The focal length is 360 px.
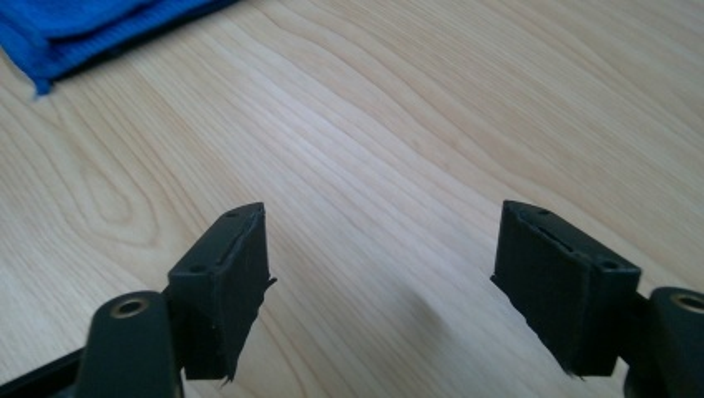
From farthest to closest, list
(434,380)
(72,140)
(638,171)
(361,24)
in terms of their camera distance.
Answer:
(361,24) > (638,171) > (72,140) > (434,380)

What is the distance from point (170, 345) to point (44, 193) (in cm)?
11.7

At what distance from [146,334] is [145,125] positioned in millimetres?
120

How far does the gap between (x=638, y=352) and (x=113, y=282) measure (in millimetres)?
140

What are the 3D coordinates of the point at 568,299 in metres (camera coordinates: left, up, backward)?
(-0.043, -0.020, -0.070)

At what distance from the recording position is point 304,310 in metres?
0.121

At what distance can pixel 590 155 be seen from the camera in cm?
16.7

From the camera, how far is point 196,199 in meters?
0.135

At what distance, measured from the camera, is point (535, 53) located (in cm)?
19.7

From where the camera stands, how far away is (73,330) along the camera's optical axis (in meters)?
0.110

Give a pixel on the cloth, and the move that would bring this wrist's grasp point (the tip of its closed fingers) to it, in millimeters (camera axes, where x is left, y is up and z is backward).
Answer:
(82, 25), offset (127, 82, -44)

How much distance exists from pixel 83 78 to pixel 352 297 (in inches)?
5.87

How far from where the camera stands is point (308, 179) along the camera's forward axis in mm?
144

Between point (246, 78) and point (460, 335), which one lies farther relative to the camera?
point (246, 78)

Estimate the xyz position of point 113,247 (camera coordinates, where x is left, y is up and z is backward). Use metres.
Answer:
(0.082, -0.017, -0.123)

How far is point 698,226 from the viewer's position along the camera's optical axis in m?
0.155

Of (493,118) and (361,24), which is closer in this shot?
(493,118)

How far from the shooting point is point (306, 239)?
0.133 m
